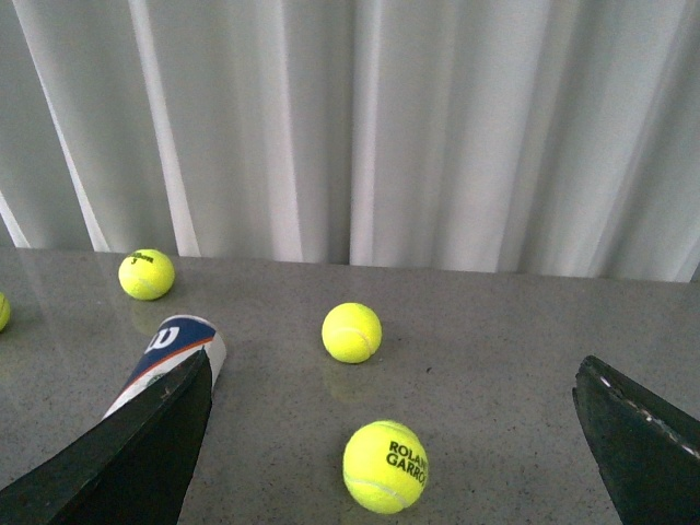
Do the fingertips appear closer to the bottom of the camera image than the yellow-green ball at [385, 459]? No
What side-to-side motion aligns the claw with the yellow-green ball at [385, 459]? Right by 1.8 centimetres
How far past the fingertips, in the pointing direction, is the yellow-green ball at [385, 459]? Approximately 13.4 centimetres
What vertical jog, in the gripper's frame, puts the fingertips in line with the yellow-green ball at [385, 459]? Down by 21.7 centimetres
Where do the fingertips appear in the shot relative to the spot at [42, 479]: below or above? Above
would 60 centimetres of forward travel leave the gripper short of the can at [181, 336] No
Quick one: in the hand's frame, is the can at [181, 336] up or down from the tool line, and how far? Down by 19.9 centimetres
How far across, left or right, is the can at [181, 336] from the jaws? Left by 17.3 centimetres
